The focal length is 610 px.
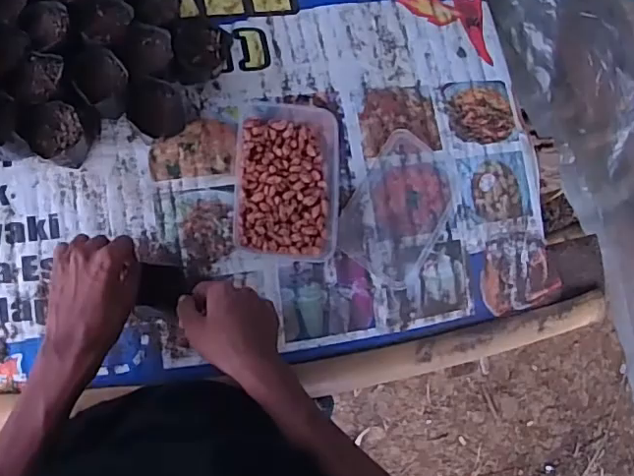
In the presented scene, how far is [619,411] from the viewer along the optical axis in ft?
5.830

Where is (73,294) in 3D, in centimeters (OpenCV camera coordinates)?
(-20.7, 5.1, 48.7)

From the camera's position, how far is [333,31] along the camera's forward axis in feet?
2.454

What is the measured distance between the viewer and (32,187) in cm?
62.3

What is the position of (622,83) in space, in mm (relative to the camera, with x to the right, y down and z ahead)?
(583, -249, 981)

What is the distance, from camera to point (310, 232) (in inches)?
26.66

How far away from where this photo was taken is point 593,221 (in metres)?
1.107

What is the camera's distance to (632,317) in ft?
3.488

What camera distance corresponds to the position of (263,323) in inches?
21.84

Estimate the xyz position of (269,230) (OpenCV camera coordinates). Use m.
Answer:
(-0.053, -0.009, 0.668)

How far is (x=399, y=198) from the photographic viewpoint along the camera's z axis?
75.1 cm

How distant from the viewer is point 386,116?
0.755 m
